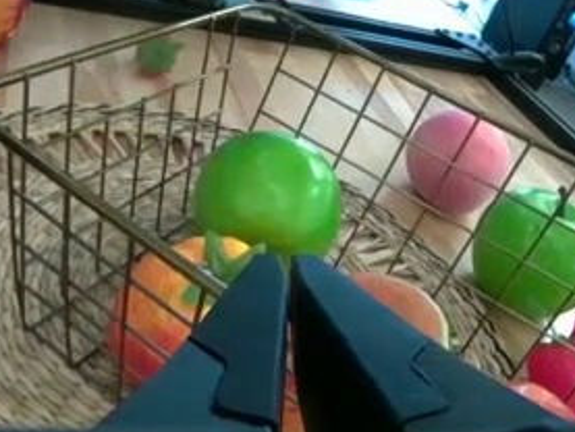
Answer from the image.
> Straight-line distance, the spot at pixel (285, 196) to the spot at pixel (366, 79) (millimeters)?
407 millimeters.
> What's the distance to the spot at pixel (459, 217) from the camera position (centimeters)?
53.3 centimeters.
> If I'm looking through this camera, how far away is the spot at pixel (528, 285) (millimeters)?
428 millimeters.
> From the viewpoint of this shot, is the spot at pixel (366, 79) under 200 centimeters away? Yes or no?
Yes.
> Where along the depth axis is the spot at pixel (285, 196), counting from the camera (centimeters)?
33.5 centimeters.
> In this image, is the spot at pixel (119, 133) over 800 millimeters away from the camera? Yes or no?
No.
